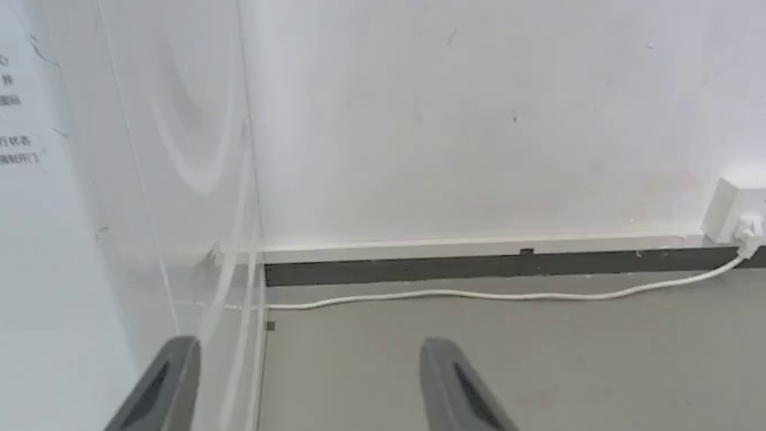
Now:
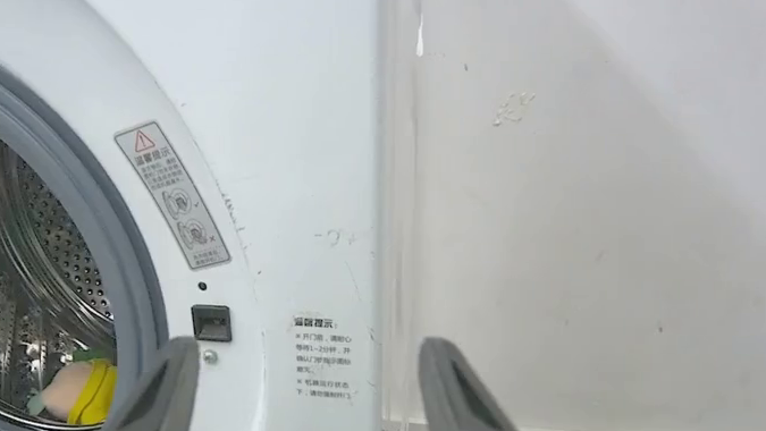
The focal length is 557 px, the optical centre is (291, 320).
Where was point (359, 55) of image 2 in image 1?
out of view
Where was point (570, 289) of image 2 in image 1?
[419, 79]
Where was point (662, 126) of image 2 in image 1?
out of view
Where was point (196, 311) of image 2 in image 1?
out of view
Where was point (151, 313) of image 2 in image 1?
out of view
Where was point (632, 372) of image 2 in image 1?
[487, 169]
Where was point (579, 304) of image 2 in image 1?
[430, 96]
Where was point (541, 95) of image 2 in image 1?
out of view
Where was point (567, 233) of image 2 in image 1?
[413, 7]
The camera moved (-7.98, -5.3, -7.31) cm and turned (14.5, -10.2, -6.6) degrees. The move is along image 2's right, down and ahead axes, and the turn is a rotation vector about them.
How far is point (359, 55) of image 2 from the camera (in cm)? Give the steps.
In image 1: out of view, so can't triangulate
Depth ≈ 23.0 cm
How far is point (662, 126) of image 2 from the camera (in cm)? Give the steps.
In image 1: out of view, so can't triangulate
Depth ≈ 66.1 cm
